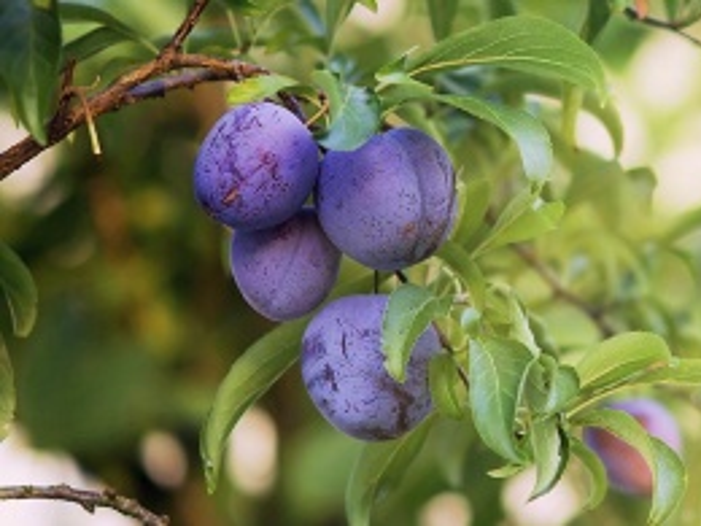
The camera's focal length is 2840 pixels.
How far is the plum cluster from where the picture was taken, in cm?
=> 80.8 cm
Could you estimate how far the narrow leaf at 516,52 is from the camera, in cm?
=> 79.9 cm
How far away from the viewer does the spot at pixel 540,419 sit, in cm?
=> 78.4 cm
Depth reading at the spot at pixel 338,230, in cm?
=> 78.7 cm
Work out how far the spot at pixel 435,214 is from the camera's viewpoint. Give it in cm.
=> 79.2 cm
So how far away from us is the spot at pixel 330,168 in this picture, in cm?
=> 79.4 cm
